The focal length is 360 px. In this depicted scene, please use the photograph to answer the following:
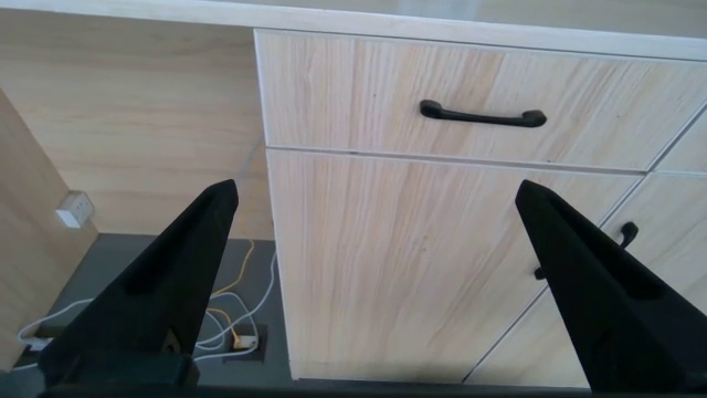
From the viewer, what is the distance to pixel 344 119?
1.155 ft

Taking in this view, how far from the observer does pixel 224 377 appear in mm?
1075

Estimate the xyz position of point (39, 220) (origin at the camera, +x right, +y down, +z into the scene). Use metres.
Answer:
(-0.926, 0.048, 1.086)

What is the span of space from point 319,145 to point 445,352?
0.555 meters

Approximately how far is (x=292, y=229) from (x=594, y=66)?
14.17 inches

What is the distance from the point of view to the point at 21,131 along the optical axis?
101.5 cm

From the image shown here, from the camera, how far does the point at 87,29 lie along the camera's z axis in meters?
0.843

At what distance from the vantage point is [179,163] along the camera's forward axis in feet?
3.725

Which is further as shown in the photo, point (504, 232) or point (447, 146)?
point (504, 232)

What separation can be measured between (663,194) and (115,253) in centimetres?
150.8

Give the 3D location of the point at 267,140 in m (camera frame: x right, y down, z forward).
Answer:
(-0.087, -0.064, 0.374)

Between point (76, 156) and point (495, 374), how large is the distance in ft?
4.375

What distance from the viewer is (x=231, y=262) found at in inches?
51.26

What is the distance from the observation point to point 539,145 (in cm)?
36.7

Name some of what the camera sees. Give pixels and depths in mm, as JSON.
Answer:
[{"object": "black drawer handle", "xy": [484, 117], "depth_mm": 330}]

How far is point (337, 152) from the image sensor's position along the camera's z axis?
0.381 m

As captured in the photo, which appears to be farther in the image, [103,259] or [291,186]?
[103,259]

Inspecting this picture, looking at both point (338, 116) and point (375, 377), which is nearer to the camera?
point (338, 116)
